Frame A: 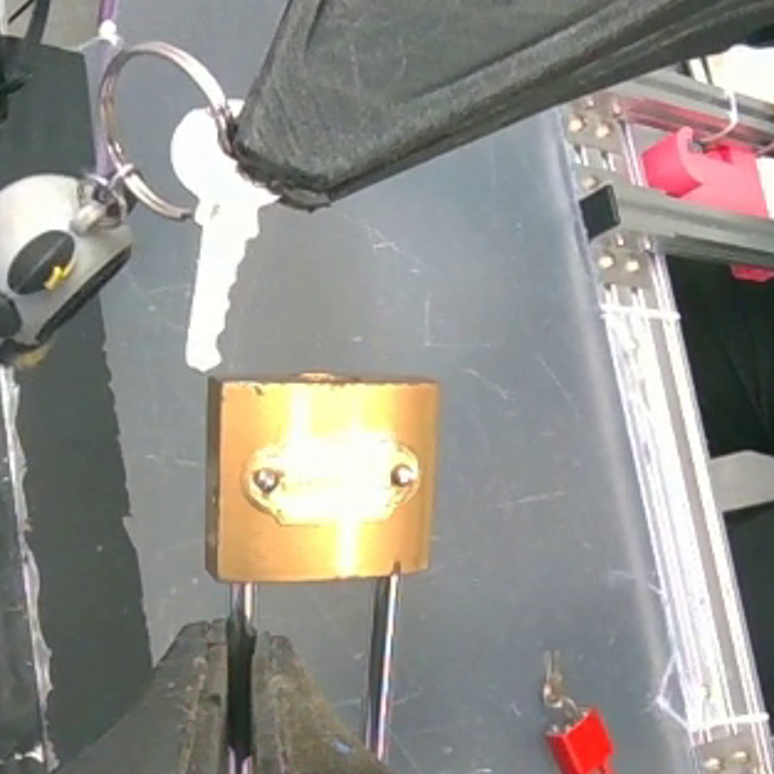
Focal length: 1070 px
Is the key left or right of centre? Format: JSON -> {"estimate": "left"}
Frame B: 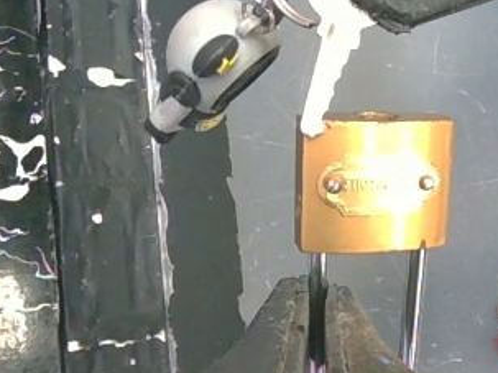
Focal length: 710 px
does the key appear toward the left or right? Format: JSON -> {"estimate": "right"}
